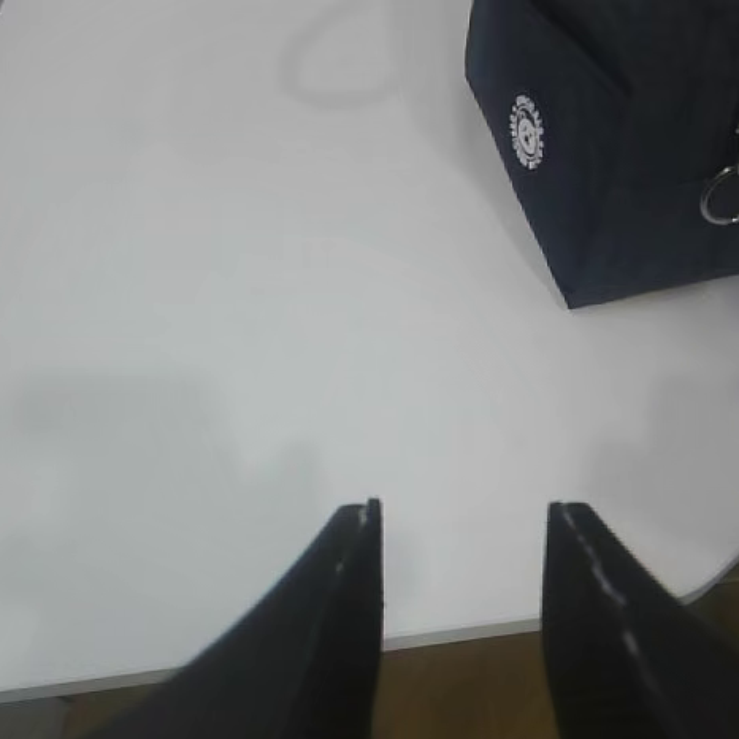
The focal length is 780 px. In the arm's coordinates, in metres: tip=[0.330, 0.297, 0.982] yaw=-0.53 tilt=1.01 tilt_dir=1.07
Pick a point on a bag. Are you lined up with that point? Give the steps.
Bag: at (647, 119)
Going straight down, the gripper lands: below the image
Gap right in the image ≈ 0.067 m
Gap up in the image ≈ 0.200 m
Image right, in the arm's axes = (cos(yaw), sin(yaw)) = (cos(-0.53), sin(-0.53)) = (0.863, -0.506)
Image up, in the arm's axes = (-sin(yaw), cos(yaw)) = (0.506, 0.863)
Move = gap right * image right + gap up * image up = 0.067 * (0.863, -0.506) + 0.200 * (0.506, 0.863) = (0.159, 0.139) m
Target = tip + move = (0.330, 0.297) + (0.159, 0.139) = (0.489, 0.436) m
Length of the move = sqrt(0.159^2 + 0.139^2) = 0.211 m
Lined up (within 0.02 m)? 0.211 >= 0.02, so no
